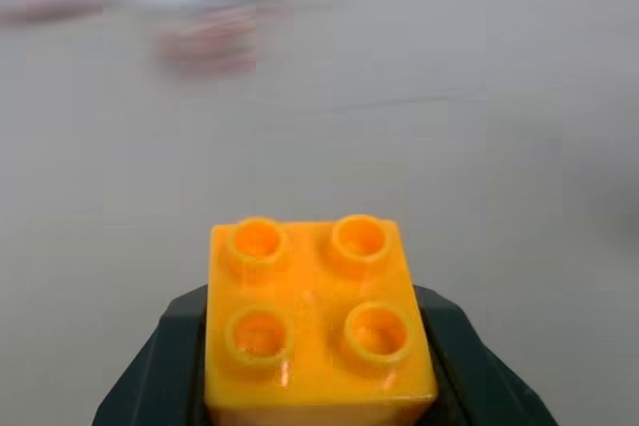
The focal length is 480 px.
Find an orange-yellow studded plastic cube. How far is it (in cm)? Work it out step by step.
Position in the image: (321, 376)
Endpoints: (206, 344), (425, 339)
Size in the image = √((425 − 206)² + (344 − 339)²) = 219 px
Real size ≈ 3.2 cm
Distance from the camera = focal length × real size / size in the image = 480 × 3.2 / 219 = 7.0 cm
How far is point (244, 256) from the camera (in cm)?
7.1
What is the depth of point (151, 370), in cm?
6.6
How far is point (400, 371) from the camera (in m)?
0.066
